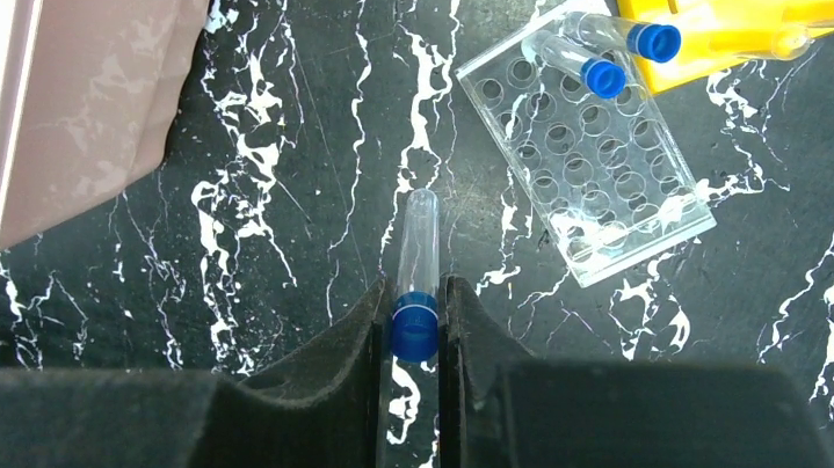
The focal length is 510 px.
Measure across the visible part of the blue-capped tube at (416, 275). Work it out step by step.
True size: about 1.2 cm
Edge pixels: (398, 275), (438, 276)
Size in pixels = sqrt((438 - 398)^2 + (276 - 275)^2) = 40 px
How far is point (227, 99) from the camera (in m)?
0.302
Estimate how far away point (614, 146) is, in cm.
27.4
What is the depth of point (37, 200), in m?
0.211
